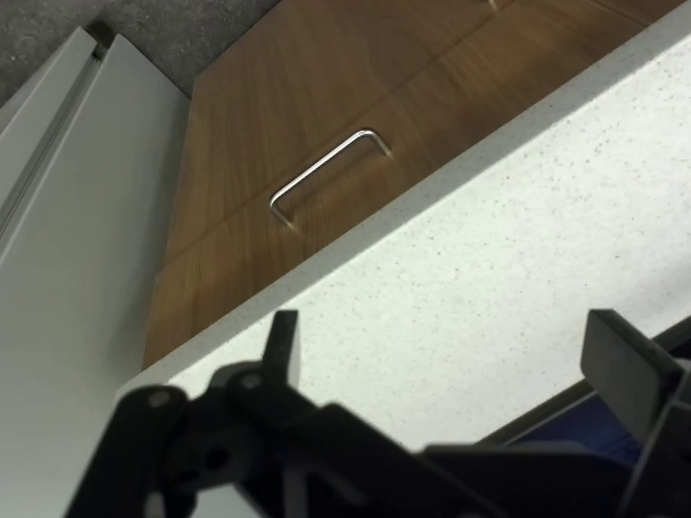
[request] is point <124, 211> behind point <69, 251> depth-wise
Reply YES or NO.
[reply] YES.
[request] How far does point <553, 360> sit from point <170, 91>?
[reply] ~94.6 cm.
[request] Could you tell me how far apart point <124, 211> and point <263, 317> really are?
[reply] ~44.3 cm.
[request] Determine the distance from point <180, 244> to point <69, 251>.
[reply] ~12.8 cm.
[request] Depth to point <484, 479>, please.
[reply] ~8.9 cm.
